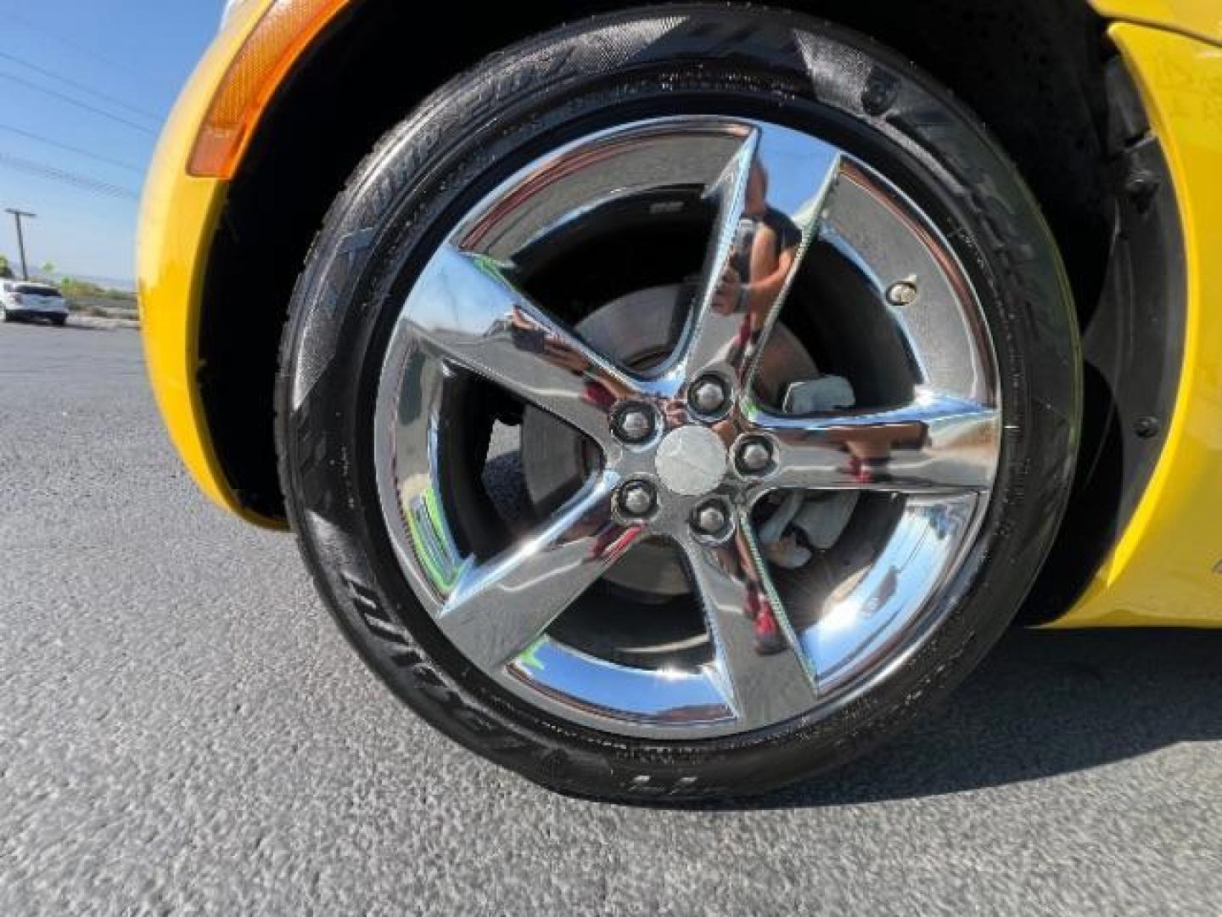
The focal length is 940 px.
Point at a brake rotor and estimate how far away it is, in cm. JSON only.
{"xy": [639, 350], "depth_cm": 82.0}
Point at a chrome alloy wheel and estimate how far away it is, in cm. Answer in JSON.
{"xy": [692, 430], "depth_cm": 74.3}
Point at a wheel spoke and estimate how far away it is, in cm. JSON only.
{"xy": [757, 246], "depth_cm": 73.2}
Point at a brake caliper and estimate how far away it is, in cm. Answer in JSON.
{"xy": [808, 508], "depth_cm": 85.4}
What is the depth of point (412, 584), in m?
0.751
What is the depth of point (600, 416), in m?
0.742
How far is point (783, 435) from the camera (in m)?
0.753
